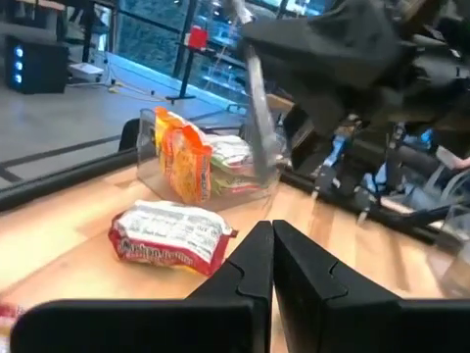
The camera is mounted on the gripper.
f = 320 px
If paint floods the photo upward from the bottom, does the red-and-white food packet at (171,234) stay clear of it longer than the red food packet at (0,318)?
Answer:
yes
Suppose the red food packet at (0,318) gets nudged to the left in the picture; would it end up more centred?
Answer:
no
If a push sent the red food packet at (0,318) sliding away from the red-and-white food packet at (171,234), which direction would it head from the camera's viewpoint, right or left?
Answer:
left
